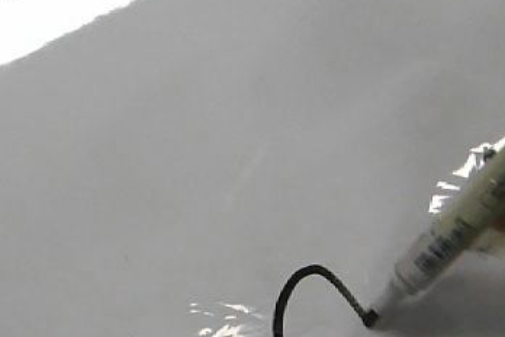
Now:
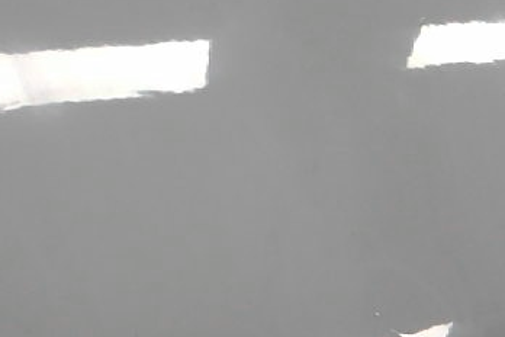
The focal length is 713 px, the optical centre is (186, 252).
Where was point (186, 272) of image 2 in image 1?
[168, 156]
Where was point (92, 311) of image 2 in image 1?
[64, 241]
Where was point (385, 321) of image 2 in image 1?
[437, 135]
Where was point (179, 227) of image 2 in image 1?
[141, 103]
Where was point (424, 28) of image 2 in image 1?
out of view
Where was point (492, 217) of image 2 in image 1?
out of view
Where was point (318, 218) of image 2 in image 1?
[314, 36]
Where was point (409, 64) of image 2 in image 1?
out of view
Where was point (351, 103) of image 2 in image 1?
out of view
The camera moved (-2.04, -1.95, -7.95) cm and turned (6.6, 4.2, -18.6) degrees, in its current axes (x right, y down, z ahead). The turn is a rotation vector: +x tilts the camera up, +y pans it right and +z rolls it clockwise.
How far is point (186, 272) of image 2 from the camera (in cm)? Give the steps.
Match in image 1: (168, 156)
Lens distortion: small
With the camera's turn undone = (168, 156) rotated by (-6.6, -4.2, 18.6) degrees = (135, 228)
Disparity in x = 135 - 186 = -51 px
Pixels from centre = 135 - 186 = -51 px
Depth = (focal length * move right - pixels from centre * move ahead) / disparity = (713 * (-2.04) - (-51) * (-7.95)) / (-51) = (-1454.52 - 405.45) / (-51) = -1859.97 / (-51) = 36.5 cm
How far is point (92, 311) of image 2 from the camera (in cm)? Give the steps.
Match in image 1: (64, 241)
Lens distortion: small
With the camera's turn undone = (64, 241) rotated by (-6.6, -4.2, 18.6) degrees = (7, 275)
Disparity in x = 7 - 92 = -85 px
Pixels from centre = 7 - 186 = -179 px
Depth = (focal length * move right - pixels from centre * move ahead) / disparity = (713 * (-2.04) - (-179) * (-7.95)) / (-85) = (-1454.52 - 1423.05) / (-85) = -2877.57 / (-85) = 33.9 cm
